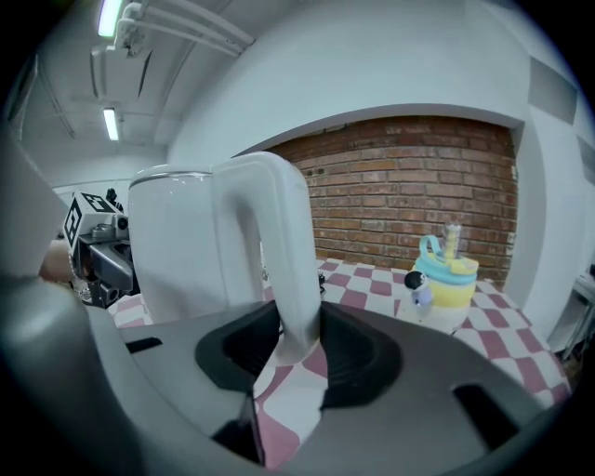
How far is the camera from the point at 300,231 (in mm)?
87

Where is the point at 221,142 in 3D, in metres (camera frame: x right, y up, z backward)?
(-0.674, 0.826, -1.014)

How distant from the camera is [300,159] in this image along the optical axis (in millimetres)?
791

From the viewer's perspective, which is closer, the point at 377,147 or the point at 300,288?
the point at 300,288

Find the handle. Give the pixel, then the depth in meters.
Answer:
(278,250), 0.083 meters

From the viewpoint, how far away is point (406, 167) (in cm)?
50.2

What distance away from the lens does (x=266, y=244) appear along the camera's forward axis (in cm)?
8.5

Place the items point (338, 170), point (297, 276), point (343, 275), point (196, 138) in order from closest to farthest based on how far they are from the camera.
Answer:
point (297, 276)
point (343, 275)
point (338, 170)
point (196, 138)

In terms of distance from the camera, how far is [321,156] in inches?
28.35

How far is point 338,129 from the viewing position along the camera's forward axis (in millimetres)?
632

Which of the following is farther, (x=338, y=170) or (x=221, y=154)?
(x=221, y=154)

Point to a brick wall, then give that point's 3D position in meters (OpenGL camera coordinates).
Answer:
[409, 195], at (0.496, 0.181, -0.518)

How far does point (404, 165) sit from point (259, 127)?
0.86m

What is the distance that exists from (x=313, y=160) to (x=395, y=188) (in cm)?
46.2

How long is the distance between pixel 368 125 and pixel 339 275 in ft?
2.36

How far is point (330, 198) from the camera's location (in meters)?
0.73

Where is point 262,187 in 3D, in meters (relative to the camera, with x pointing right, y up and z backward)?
(-0.022, 0.030, -0.081)

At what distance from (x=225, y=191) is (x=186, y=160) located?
2.49 m

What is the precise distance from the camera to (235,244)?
0.10m
